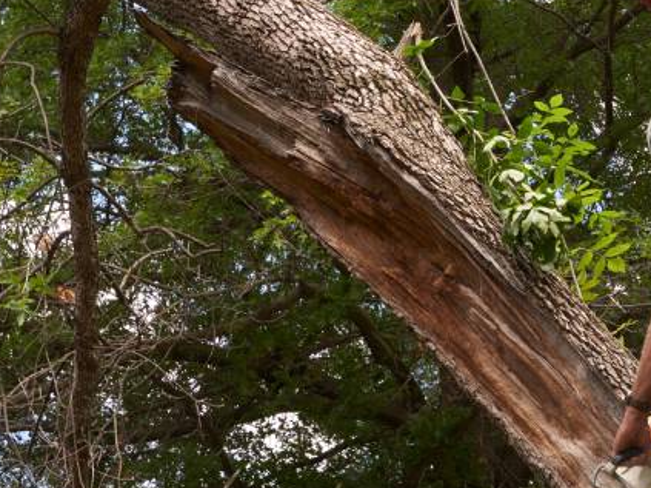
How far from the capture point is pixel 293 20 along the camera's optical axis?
519 centimetres

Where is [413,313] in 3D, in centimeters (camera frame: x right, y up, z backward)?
(28, -22, -498)

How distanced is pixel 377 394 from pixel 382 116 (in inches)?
201

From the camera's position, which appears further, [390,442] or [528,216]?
[390,442]

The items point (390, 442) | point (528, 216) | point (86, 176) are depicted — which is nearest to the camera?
point (528, 216)

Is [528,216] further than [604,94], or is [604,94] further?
[604,94]

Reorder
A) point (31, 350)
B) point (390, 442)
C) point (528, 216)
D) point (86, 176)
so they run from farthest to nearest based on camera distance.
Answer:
point (390, 442)
point (31, 350)
point (86, 176)
point (528, 216)

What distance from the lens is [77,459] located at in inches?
239

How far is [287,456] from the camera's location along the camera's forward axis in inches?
403

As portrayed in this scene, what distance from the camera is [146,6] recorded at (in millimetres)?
5579

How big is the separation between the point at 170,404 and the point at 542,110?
4432 millimetres

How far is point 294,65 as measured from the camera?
16.7 ft

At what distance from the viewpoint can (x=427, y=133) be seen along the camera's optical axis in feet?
16.6

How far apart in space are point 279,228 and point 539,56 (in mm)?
3168

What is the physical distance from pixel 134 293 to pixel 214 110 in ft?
9.16

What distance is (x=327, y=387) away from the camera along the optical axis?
10.1 metres

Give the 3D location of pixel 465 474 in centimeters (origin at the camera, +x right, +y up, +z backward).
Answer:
(88, -145, -970)

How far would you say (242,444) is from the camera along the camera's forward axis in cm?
1005

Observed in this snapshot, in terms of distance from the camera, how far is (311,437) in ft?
34.0

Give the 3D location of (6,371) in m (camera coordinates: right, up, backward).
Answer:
(-1.76, -0.70, -8.59)

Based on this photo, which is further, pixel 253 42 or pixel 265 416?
pixel 265 416

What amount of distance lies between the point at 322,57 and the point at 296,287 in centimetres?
447

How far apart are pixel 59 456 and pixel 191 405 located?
9.04 ft
